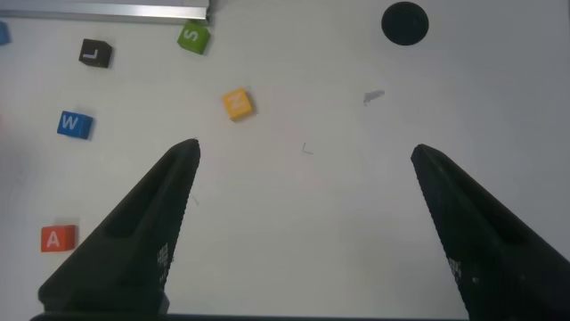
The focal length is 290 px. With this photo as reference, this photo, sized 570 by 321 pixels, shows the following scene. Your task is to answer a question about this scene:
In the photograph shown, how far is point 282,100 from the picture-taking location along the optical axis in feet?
1.176

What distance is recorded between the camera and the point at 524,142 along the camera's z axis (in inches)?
13.50

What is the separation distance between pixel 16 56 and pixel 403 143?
51.2cm

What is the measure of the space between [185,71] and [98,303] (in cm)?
34.4

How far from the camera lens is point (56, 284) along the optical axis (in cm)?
6.9

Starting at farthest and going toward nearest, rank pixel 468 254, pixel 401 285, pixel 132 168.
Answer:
pixel 132 168 → pixel 401 285 → pixel 468 254

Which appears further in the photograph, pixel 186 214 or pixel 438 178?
pixel 186 214

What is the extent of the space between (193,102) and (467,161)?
0.341 metres

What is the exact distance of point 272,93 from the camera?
0.360 metres

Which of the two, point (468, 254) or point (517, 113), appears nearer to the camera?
point (468, 254)

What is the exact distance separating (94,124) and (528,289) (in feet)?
1.404

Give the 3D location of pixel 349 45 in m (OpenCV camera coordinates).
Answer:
(0.084, -0.149, 0.362)

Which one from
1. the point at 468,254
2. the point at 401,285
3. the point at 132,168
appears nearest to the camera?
the point at 468,254

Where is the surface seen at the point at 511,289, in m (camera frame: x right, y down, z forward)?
(0.054, 0.030, 0.068)

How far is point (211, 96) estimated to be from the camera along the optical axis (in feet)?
1.189

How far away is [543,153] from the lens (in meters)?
0.341

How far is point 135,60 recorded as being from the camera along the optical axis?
0.371m

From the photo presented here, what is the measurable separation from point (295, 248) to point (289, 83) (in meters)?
0.200

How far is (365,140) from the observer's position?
350 millimetres

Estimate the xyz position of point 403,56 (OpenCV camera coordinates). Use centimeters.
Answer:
(15.0, -13.4, 35.9)

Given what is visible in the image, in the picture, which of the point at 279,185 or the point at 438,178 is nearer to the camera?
the point at 438,178

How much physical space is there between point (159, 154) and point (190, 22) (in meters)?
0.168

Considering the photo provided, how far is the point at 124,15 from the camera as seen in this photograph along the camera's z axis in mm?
363
